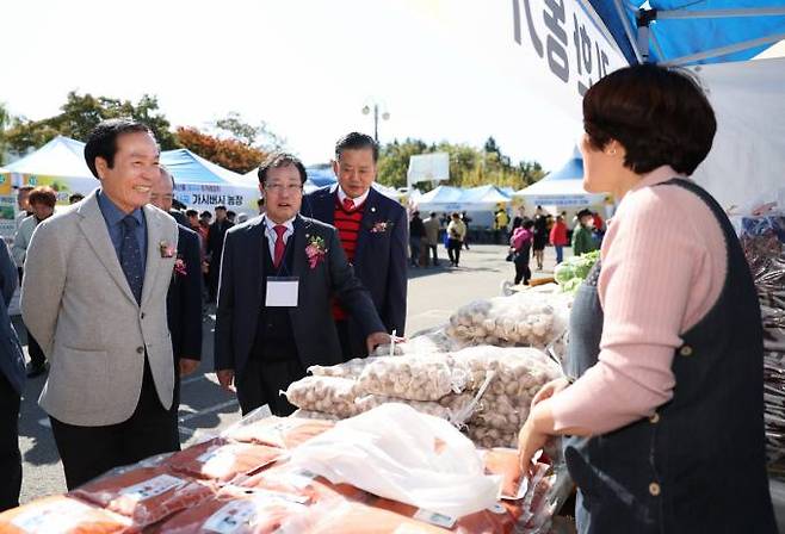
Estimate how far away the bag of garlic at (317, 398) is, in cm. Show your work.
Endpoints: (284, 393), (355, 403)
Real size ~ 22.1 cm
Size in the image = sqrt((355 - 284)**2 + (403 - 393)**2) = 72 px
Focal length ~ 610 px
Distance from the camera = focal length * real size / size in the image = 610 * 22.1 / 72 = 187.2 cm
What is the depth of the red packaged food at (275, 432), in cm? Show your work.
Endpoints: (228, 436), (334, 422)
Real size ~ 30.1 cm
Size in the image = sqrt((334 - 228)**2 + (436 - 422)**2) = 107 px
Distance from the camera = focal length * real size / size in the image = 610 * 30.1 / 107 = 171.6 cm
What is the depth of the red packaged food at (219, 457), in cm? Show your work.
Endpoints: (169, 463), (282, 451)
Real size ~ 28.4 cm
Size in the image = sqrt((282 - 169)**2 + (463 - 451)**2) = 114 px
Distance from the camera = focal length * real size / size in the image = 610 * 28.4 / 114 = 152.0 cm
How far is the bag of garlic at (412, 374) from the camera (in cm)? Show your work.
Endpoints: (358, 376), (465, 376)
Real size ~ 31.4 cm
Size in the image = 465 - 358 = 107 px
Distance from the camera = focal length * real size / size in the image = 610 * 31.4 / 107 = 179.0 cm
